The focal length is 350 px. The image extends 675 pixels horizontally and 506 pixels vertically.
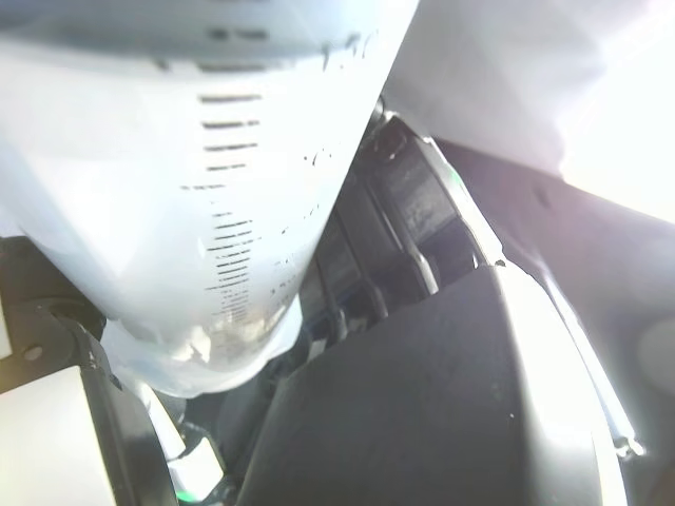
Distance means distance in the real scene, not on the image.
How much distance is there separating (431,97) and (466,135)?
0.233ft

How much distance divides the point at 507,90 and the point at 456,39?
0.083m

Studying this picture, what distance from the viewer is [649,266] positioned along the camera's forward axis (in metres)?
0.459

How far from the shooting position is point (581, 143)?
0.411 m

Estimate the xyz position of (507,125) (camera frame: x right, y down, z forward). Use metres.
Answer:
(0.187, -0.183, 0.442)

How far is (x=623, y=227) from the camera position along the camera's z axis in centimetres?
45.1

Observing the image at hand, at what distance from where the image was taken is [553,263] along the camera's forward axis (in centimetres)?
52.4

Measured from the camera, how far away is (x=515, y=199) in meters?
0.515

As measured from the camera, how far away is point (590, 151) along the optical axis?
41.3 cm

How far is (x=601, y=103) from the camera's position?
36.7cm

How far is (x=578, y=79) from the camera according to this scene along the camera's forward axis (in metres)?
0.360

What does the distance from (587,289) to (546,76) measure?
0.996 feet

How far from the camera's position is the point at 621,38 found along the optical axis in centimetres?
31.6

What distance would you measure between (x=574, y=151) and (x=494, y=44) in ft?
0.529

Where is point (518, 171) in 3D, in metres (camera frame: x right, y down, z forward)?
(0.220, -0.137, 0.486)

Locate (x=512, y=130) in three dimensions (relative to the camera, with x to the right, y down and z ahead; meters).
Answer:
(0.193, -0.178, 0.443)

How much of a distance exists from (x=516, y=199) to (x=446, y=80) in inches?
7.78
